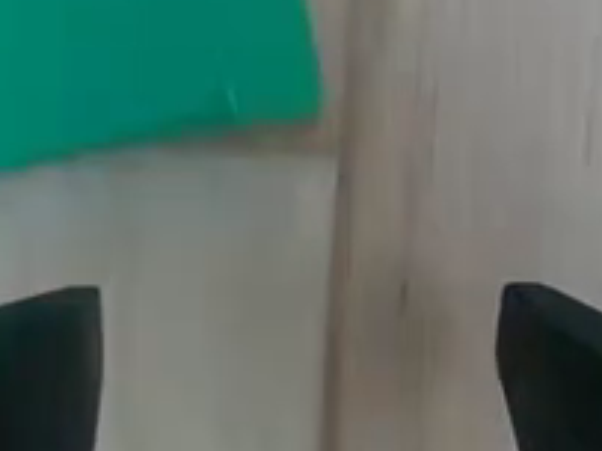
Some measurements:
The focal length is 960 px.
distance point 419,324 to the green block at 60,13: 5.6 cm
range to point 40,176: 11.8 cm
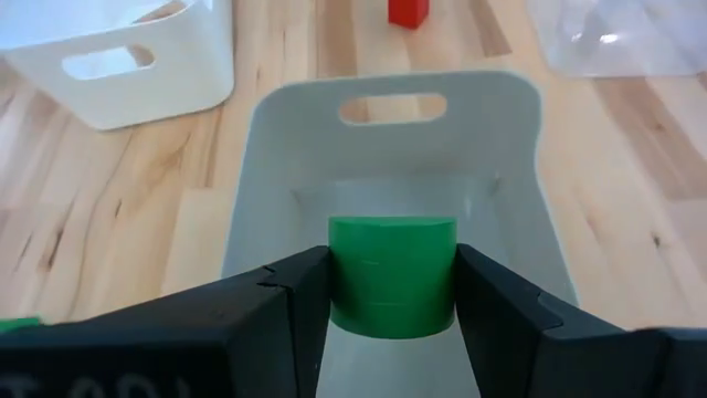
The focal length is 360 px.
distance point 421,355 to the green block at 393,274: 11.3 cm
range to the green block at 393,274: 9.4 cm
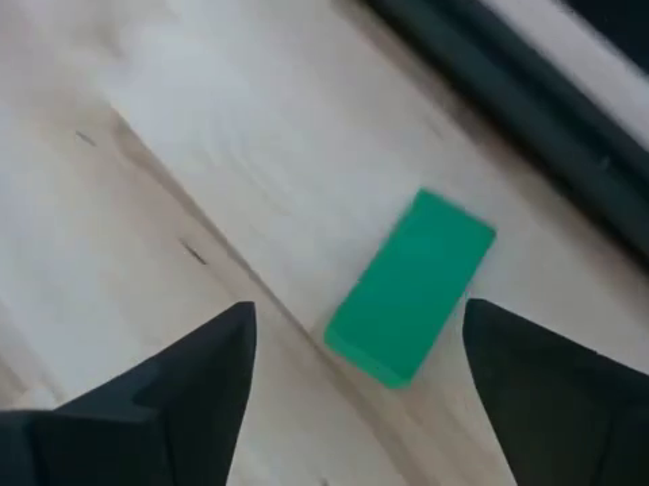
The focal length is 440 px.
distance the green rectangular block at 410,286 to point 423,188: 3.3 cm
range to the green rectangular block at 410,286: 13.5 cm
